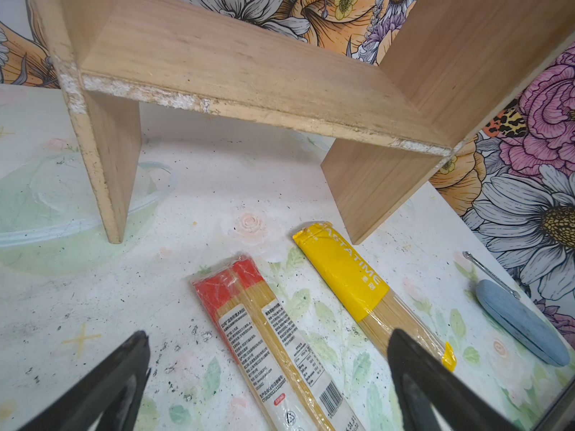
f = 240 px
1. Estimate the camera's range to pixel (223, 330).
~0.277 m
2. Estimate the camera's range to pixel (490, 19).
~0.270 m
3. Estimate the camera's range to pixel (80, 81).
~0.154 m
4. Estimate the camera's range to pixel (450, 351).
~0.368 m
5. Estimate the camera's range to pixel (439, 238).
~0.571 m
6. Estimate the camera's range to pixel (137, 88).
~0.167 m
